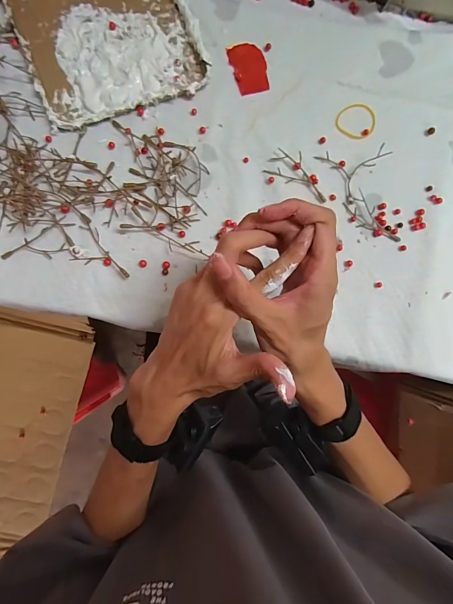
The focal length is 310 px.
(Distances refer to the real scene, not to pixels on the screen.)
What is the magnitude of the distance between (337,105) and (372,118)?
0.155 ft

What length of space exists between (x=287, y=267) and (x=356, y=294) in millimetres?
197

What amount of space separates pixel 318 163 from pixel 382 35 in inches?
7.50

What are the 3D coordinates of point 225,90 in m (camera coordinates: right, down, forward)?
(-0.002, -0.254, 0.375)

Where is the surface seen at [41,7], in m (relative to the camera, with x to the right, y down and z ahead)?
(-0.212, -0.337, 0.355)

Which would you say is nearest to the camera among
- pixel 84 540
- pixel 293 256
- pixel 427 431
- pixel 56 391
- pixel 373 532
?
pixel 293 256

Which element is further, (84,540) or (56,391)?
(56,391)

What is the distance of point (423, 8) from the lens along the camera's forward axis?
42.6cm

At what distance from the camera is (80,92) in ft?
1.17

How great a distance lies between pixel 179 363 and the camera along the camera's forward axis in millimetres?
247

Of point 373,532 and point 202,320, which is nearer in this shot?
point 202,320

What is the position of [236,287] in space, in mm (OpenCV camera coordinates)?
(7, -10, 204)

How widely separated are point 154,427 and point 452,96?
20.78 inches

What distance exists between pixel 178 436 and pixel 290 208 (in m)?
0.22

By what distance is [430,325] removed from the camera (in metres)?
0.39

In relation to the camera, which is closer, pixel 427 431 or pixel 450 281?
pixel 450 281

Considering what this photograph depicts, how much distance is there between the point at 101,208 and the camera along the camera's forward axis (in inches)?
13.73

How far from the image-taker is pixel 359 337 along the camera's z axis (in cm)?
37.6

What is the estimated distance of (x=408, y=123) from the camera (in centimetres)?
40.0

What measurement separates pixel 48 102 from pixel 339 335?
424 mm

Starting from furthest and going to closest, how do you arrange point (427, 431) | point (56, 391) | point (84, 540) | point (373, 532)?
point (56, 391) > point (427, 431) > point (84, 540) > point (373, 532)

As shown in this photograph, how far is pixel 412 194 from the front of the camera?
1.299ft

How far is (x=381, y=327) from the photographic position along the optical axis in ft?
1.25
